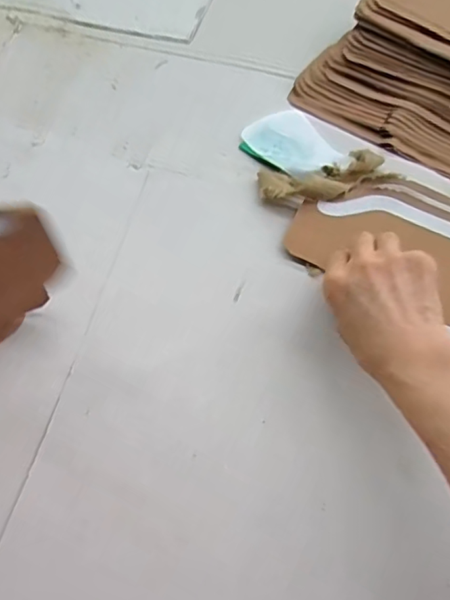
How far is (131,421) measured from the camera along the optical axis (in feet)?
1.224

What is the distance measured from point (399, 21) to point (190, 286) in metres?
0.372

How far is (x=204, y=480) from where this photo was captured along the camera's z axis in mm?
354

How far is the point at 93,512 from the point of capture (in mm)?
335

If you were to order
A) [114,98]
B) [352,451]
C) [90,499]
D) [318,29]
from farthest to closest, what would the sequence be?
[318,29] > [114,98] > [352,451] > [90,499]

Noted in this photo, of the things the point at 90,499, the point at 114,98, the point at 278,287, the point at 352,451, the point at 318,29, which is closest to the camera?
the point at 90,499

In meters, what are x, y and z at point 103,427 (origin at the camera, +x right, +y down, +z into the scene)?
(-0.090, 0.095, 0.368)

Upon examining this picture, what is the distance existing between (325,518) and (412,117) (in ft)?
1.338

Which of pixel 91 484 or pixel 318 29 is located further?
pixel 318 29

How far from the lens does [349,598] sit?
322 mm

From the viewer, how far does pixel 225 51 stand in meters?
0.628

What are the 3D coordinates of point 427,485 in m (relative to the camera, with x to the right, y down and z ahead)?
(0.141, 0.131, 0.371)

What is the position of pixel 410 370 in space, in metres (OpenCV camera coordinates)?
(0.115, 0.045, 0.338)

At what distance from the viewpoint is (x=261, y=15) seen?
67.0cm

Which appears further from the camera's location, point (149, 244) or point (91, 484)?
point (149, 244)

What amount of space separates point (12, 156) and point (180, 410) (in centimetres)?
31.3

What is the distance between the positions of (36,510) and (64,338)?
0.446 feet

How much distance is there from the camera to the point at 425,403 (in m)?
0.325

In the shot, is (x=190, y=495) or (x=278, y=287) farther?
(x=278, y=287)

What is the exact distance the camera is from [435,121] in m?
0.561

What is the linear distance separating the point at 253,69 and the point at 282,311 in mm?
313

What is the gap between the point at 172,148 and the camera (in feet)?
1.751

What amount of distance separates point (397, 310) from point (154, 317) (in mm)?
183
